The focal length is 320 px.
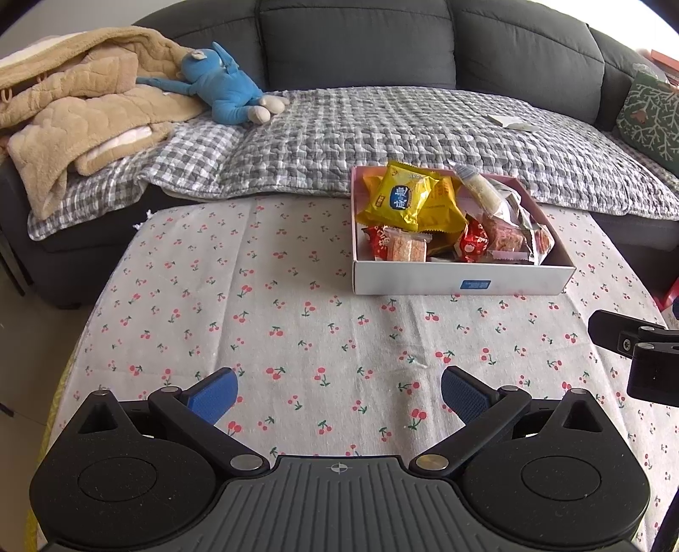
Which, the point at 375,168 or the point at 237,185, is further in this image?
the point at 237,185

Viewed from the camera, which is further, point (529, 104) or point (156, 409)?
point (529, 104)

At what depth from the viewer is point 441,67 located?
2.362ft

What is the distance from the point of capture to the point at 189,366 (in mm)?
274

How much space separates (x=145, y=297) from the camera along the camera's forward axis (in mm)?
336

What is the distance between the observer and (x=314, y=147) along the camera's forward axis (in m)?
0.460

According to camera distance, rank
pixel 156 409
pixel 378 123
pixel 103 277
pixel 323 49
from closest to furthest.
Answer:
pixel 156 409 < pixel 378 123 < pixel 103 277 < pixel 323 49

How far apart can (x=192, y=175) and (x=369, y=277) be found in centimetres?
36.7

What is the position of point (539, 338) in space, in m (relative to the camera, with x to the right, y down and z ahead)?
(0.200, 0.045, 0.273)

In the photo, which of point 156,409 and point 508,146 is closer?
point 156,409

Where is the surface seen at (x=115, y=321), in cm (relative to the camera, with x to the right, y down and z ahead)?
(-27.0, 3.3, 31.0)

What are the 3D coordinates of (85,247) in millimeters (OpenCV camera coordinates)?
(-576, -104, 541)

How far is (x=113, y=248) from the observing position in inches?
21.29

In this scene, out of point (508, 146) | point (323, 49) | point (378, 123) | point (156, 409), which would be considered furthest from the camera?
point (323, 49)

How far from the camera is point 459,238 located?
0.310 metres

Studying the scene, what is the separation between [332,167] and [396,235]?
0.204 m

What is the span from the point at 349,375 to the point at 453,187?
270 mm

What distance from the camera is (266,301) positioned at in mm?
327

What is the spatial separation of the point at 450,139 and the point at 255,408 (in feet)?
1.546

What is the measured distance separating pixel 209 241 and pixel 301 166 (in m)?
0.176

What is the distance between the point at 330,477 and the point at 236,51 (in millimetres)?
1019

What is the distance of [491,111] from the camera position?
23.01 inches

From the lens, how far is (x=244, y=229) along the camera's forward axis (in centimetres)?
41.3
